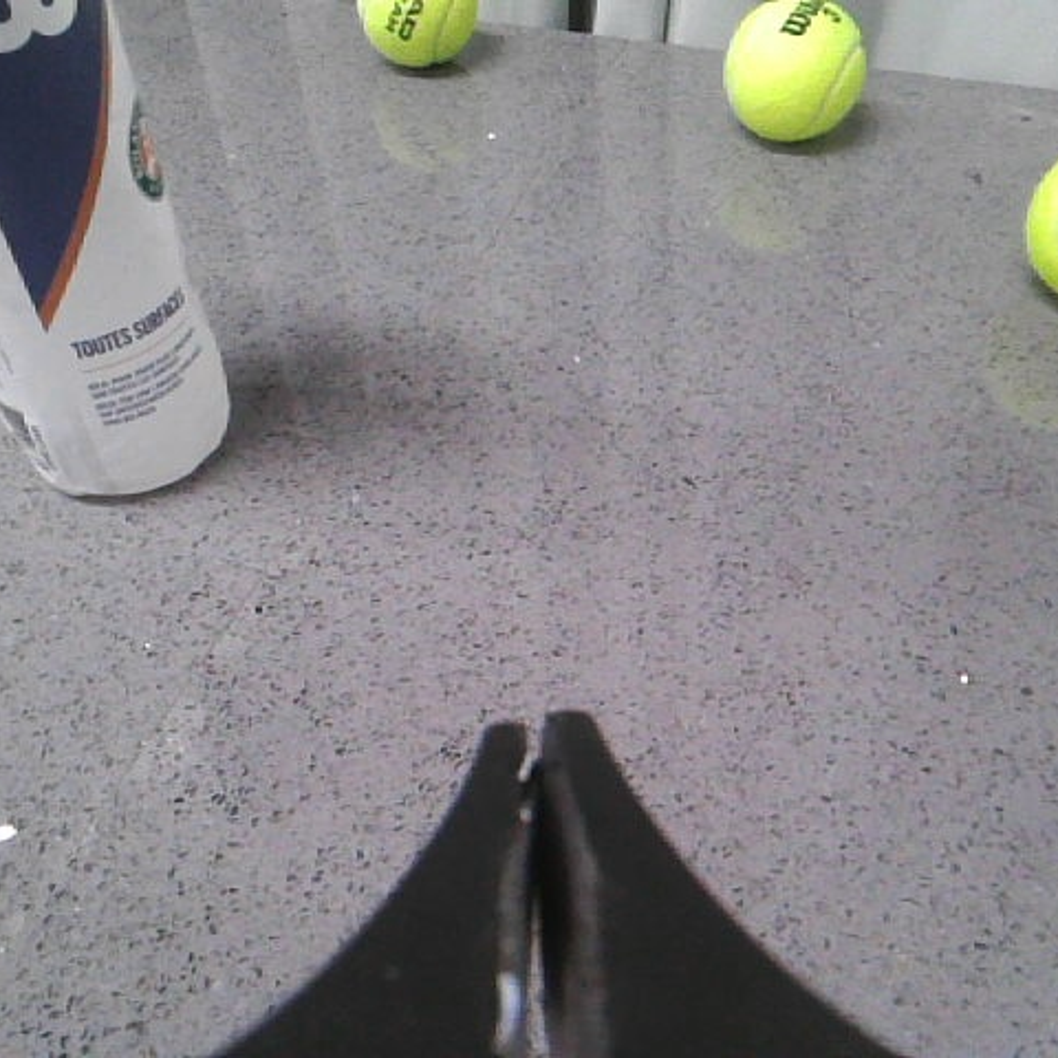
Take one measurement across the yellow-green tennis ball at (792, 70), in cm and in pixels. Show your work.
True span ≈ 6.5 cm
Edge pixels: (726, 70), (865, 70)
Apparent span = 865 - 726 = 139 px
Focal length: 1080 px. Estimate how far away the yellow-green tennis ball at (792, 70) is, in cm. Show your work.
Depth = focal length * true span / apparent span = 1080 * 6.5 / 139 = 50.5 cm
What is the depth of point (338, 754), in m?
0.306
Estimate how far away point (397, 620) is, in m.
0.340
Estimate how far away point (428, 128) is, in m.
0.569
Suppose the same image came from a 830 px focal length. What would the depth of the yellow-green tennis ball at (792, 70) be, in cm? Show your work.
Depth = focal length * true span / apparent span = 830 * 6.5 / 139 = 38.8 cm
